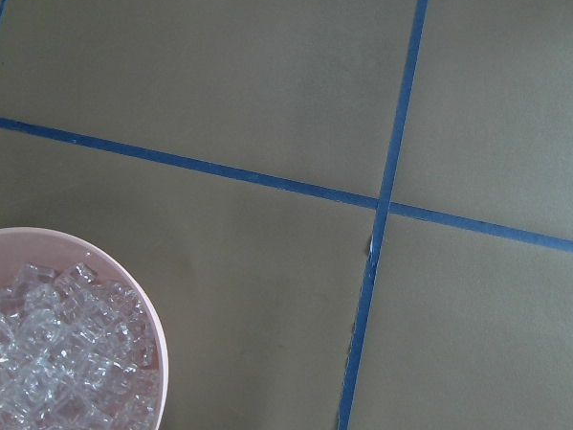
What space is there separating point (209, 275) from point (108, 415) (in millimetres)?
129

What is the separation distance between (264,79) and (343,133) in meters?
0.093

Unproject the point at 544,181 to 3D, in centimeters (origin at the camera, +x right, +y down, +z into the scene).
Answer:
(23.8, -3.1, 40.5)

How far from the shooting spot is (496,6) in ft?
1.441

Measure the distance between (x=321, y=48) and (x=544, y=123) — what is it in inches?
8.80

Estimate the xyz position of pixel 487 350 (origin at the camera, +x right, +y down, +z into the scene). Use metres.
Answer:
(0.172, 0.116, 0.377)

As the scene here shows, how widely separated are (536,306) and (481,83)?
8.36 inches

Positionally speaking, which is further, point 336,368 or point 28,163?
point 28,163

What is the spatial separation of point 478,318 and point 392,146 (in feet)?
0.559

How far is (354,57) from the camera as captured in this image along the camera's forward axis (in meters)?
0.428

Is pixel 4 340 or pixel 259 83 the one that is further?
pixel 259 83

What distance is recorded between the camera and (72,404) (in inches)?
12.90

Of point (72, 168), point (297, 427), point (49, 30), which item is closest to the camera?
point (297, 427)

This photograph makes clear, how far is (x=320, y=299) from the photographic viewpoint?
38.5 centimetres

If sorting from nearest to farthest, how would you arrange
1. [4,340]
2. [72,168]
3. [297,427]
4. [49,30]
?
1. [4,340]
2. [297,427]
3. [72,168]
4. [49,30]

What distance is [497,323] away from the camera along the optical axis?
38.1 cm

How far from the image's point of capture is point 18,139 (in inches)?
16.21

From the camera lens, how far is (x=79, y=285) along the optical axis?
347 mm

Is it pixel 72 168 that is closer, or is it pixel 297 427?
pixel 297 427

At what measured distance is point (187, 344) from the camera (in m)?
0.377

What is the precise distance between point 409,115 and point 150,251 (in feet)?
0.883

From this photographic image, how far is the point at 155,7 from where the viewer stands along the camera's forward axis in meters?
0.438

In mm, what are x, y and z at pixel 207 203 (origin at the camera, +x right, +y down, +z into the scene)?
(-72, -10, 400)
